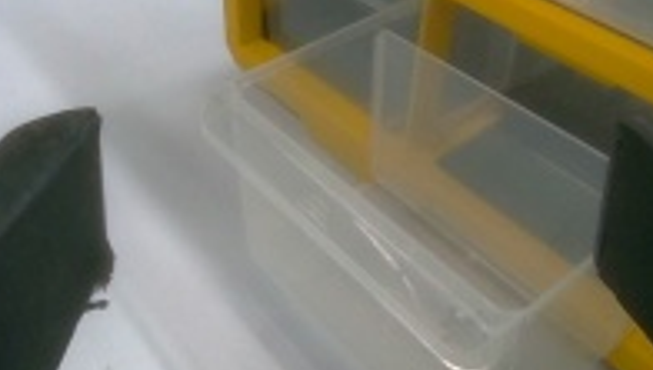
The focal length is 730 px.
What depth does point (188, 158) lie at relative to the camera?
0.360m

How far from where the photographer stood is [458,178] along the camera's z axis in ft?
0.872

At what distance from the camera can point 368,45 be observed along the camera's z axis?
263 mm

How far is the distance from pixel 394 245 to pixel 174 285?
0.480ft

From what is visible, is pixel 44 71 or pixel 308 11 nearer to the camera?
pixel 308 11

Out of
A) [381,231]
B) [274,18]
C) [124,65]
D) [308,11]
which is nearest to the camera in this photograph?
[381,231]

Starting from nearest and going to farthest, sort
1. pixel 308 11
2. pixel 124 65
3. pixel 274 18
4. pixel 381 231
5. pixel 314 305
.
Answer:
pixel 381 231, pixel 314 305, pixel 308 11, pixel 274 18, pixel 124 65

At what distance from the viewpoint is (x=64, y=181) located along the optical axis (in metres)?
0.069

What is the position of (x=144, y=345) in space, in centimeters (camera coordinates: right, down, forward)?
(-6.9, 6.0, 27.9)

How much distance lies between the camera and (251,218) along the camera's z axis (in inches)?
10.24

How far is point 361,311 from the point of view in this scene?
231 millimetres

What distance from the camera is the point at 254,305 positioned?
296mm

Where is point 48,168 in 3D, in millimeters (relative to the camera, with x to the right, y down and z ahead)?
(-26, -2, 66)

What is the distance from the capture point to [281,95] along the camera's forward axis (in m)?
0.246

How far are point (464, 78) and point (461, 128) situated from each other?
0.020 meters

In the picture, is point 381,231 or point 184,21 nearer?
point 381,231

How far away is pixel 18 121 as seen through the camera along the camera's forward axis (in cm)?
37.6

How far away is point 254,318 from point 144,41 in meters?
0.221

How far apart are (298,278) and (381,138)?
0.228 feet

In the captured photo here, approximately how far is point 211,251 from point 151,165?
6.6 cm

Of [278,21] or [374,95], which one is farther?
[278,21]

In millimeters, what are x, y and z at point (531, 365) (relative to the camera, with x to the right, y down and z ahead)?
(53, 46, 198)

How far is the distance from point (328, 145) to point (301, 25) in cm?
11.2
